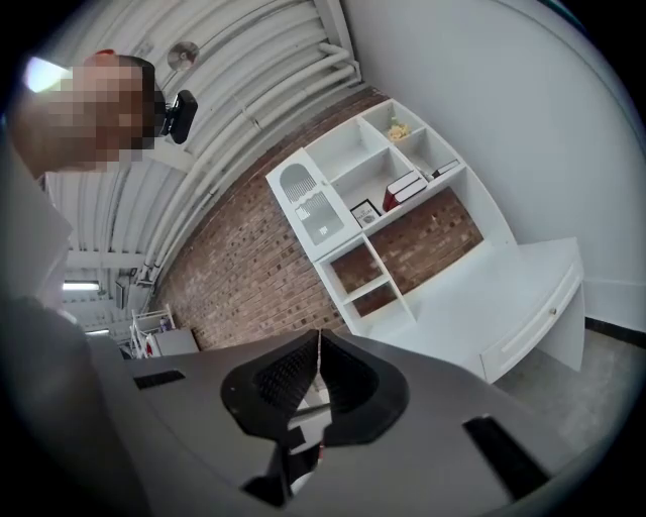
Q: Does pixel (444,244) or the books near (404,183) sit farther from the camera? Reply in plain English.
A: For pixel (444,244) versus the books near (404,183), the deeper object is pixel (444,244).
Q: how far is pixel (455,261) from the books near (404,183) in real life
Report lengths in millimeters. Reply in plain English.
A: The real-world distance between the books near (404,183) and pixel (455,261) is approximately 640 mm.
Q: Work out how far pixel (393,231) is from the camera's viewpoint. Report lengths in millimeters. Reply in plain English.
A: The estimated depth of pixel (393,231) from the camera is 946 mm.
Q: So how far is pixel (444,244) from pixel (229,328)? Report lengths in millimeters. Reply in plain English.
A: From pixel (444,244) to pixel (229,328) it is 2031 mm.
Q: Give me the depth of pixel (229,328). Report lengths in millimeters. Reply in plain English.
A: The distance from the camera to pixel (229,328) is 1358 mm.
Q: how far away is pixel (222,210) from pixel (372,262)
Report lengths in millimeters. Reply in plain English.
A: distance from pixel (372,262) to pixel (222,210) is roughly 1597 mm
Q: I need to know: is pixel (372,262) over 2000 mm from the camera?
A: Nope.
